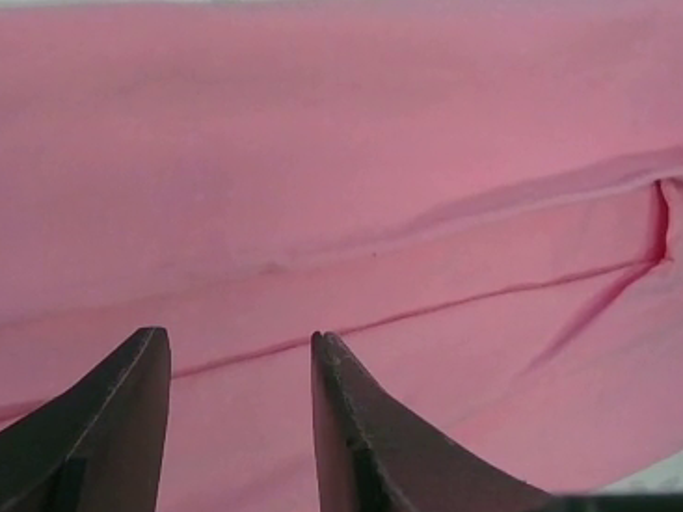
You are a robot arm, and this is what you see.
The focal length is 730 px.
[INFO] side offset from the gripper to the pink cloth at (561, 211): Right by 137 mm
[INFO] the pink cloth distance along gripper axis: 140 mm
